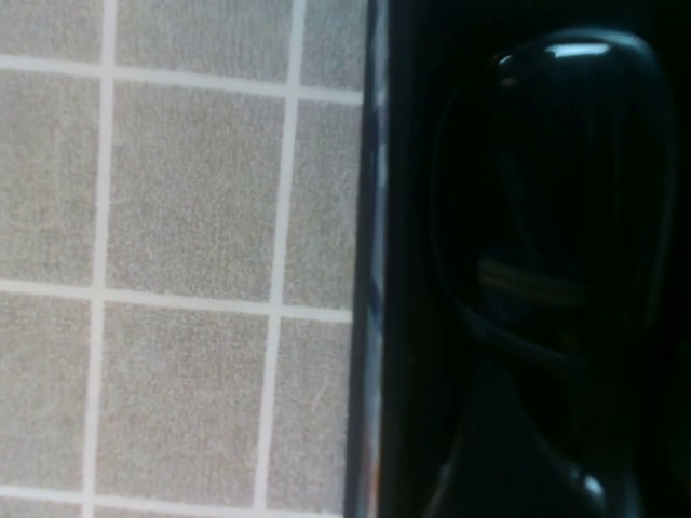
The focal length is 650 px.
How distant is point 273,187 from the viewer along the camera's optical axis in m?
0.140

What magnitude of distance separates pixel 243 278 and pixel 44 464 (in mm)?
62

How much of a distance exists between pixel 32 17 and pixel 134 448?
0.095m

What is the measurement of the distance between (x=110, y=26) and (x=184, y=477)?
99 millimetres

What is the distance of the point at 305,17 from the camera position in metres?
0.136

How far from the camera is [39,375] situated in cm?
14.5

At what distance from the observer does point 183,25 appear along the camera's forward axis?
13.6 cm

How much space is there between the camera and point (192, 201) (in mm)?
141

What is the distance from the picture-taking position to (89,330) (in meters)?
0.144

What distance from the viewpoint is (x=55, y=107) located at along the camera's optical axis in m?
0.138

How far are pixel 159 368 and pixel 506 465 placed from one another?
91 mm

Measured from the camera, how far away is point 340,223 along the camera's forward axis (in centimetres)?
14.1

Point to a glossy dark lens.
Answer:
(551, 195)

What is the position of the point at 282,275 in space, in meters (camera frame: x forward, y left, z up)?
(0.143, 0.012, -0.002)

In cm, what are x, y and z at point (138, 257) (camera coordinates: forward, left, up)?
(14.2, 4.3, 0.2)
